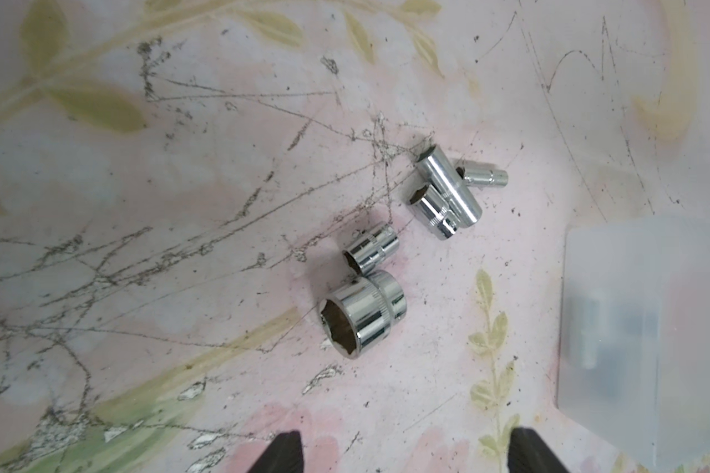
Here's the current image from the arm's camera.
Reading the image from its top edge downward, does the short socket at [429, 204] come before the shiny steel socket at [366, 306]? Yes
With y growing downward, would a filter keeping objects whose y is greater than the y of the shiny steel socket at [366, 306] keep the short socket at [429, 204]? No
